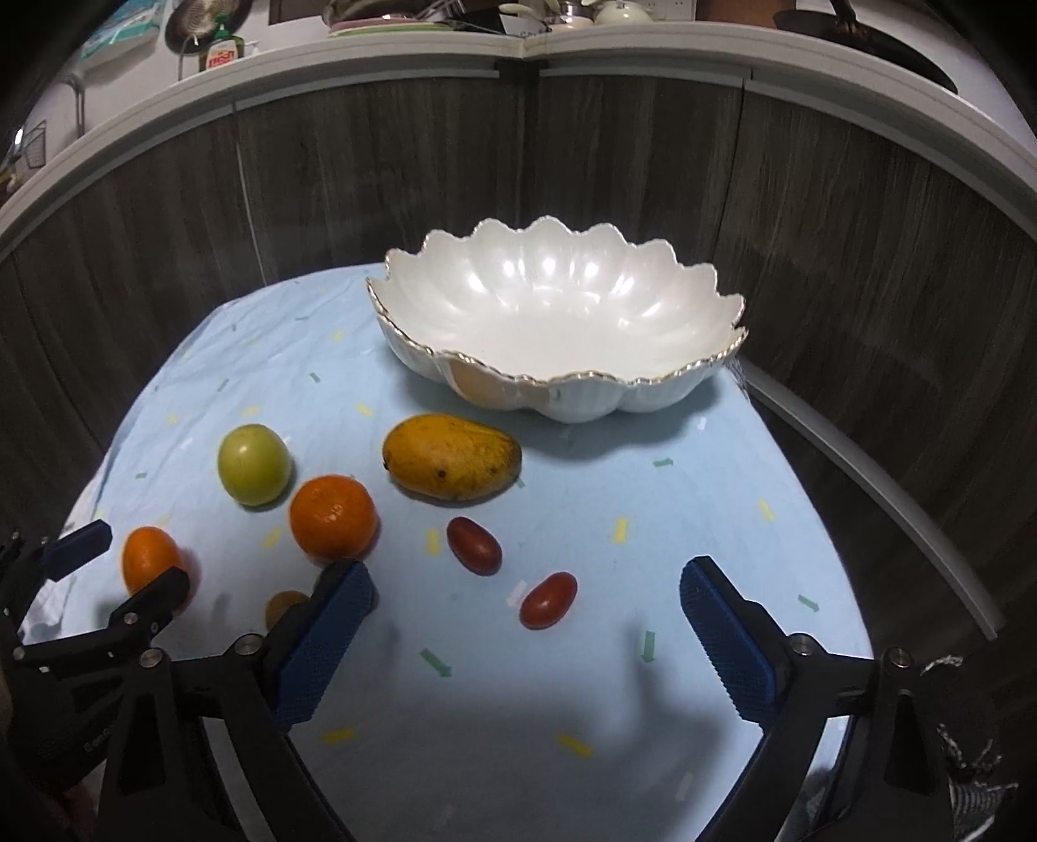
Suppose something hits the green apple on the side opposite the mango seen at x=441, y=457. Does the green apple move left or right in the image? right
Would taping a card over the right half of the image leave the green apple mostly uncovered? yes
